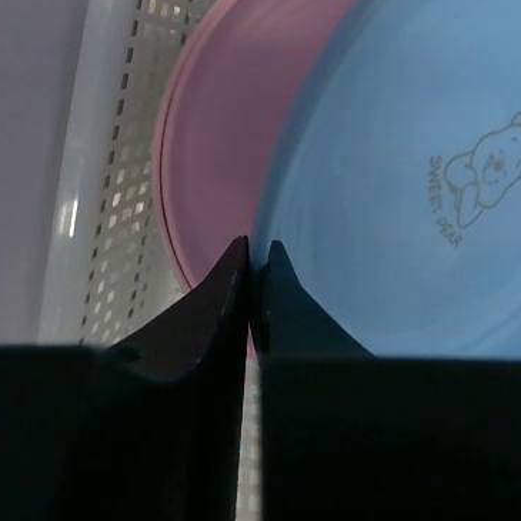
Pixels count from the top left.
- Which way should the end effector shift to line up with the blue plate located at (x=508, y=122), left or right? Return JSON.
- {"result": "right"}
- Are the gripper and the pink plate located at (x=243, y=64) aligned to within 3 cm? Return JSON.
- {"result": true}
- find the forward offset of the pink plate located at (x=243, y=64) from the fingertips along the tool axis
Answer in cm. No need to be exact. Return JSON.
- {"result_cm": 9}
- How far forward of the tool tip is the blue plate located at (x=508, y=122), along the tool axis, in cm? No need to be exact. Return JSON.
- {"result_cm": 5}
